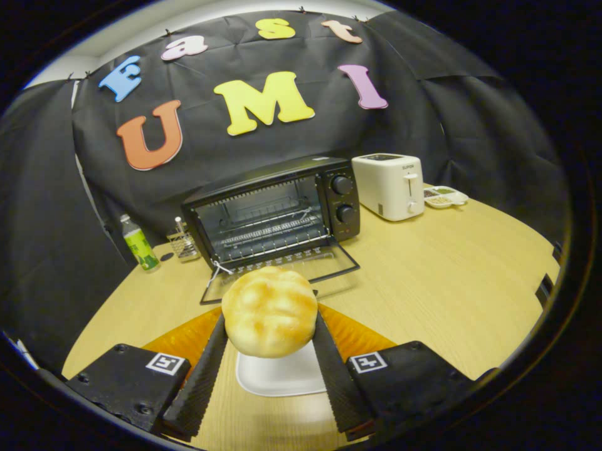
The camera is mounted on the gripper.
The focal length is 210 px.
Which is further off, the wooden table at column 427, row 294 or the orange mat at column 359, row 335?
Answer: the wooden table
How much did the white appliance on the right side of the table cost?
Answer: I can't tell its price from the photo.
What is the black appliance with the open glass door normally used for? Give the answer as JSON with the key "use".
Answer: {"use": "toasting and baking food"}
Which one is more in the foreground, the toaster oven at column 274, row 210 or the white pop-up toaster at column 389, row 186?
Answer: the white pop-up toaster
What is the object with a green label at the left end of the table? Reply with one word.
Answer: Bottle
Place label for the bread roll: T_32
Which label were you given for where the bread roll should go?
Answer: The label for the bread roll's place is T_32.
Please tell me the depth of the white plate at column 281, row 375 as seen from the camera. (in centimeters)
Answer: around 16.5cm
